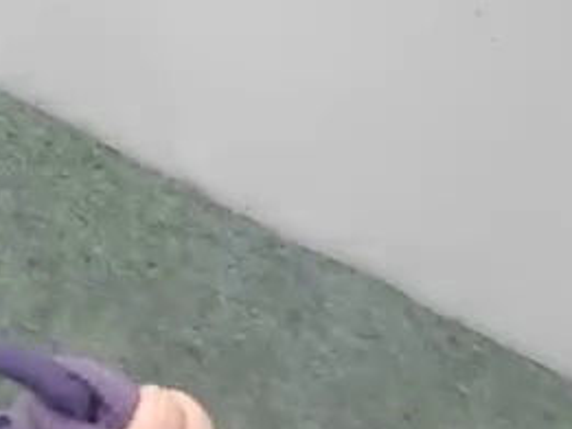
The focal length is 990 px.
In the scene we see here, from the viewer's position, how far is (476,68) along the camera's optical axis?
0.41 m

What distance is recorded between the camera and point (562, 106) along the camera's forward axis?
411mm

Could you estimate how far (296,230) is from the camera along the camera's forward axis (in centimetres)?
46.5

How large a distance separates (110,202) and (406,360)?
0.15 metres

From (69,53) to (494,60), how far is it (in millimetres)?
178

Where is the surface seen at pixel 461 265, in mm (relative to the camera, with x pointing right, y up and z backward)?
(82, -24, -461)

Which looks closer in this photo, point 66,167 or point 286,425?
point 286,425

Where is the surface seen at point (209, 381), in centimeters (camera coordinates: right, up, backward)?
(-3.0, -6.5, -37.7)

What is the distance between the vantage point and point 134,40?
0.42 metres

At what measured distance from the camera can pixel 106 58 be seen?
1.411 ft

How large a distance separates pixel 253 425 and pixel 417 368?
98mm

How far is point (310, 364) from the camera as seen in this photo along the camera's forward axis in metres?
0.41

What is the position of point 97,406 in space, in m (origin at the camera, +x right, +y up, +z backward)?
(-0.019, -0.020, -0.100)

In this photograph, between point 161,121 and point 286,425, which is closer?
point 286,425

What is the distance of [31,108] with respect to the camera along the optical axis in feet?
1.46

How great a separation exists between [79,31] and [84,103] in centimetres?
3.4

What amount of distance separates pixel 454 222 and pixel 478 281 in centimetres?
3.5

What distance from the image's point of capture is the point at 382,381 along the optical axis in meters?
0.42

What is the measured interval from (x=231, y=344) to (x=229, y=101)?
0.11 meters

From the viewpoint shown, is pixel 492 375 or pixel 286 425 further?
pixel 492 375

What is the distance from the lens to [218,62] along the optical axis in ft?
1.39
